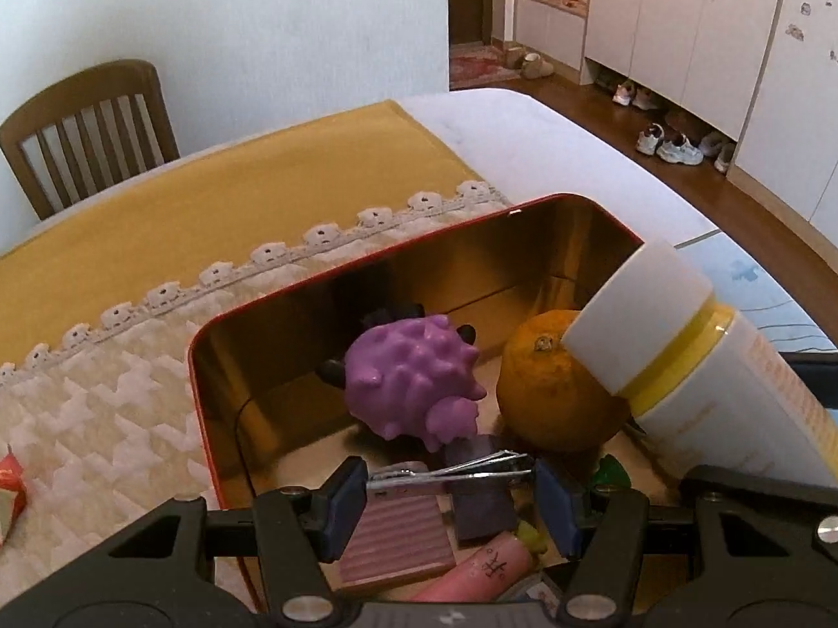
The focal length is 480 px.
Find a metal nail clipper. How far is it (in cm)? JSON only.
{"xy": [448, 471], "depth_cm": 16.5}
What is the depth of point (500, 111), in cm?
39.5
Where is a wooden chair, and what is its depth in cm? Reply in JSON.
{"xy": [87, 127], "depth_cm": 70.7}
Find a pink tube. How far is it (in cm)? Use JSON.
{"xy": [481, 573], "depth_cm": 14.5}
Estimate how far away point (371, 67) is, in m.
0.994
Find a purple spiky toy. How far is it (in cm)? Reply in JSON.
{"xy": [412, 380], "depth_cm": 16.2}
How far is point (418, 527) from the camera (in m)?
0.164
